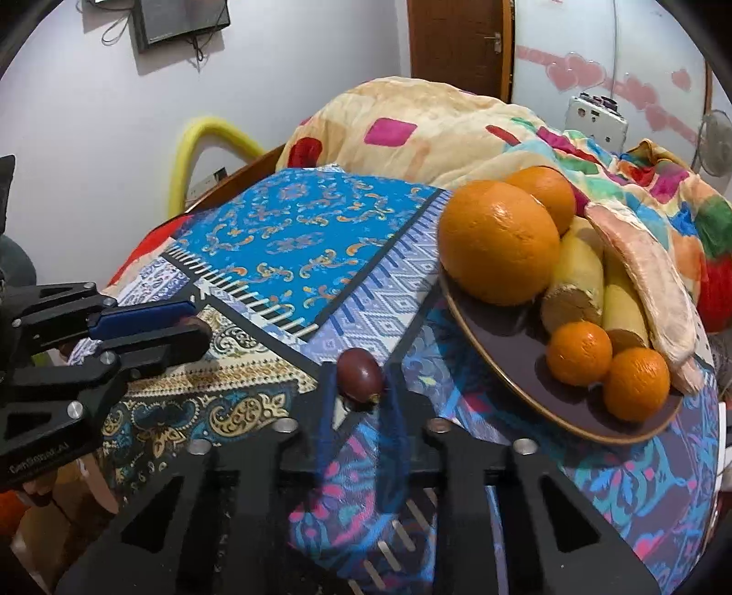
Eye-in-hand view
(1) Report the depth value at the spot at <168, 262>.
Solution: Depth: 0.212 m.
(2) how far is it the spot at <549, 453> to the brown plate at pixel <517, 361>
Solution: Roughly 0.047 m in a straight line.
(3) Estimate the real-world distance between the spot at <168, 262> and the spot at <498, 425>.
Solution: ~0.271 m
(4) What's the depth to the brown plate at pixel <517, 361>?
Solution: The camera is 0.115 m from the brown plate at pixel <517, 361>.
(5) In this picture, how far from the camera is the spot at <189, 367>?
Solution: It's 0.136 m away.
